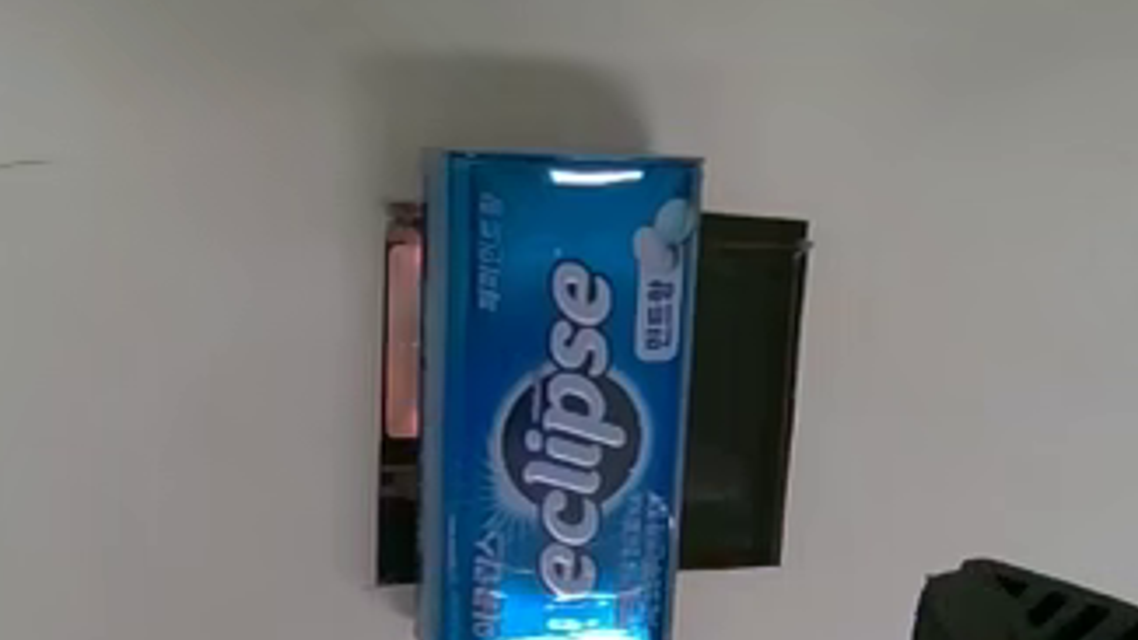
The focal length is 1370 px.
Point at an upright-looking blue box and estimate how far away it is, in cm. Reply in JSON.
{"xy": [558, 257], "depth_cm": 19.3}
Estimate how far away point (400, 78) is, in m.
0.20
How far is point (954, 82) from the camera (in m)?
0.23
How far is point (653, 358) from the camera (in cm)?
20.0
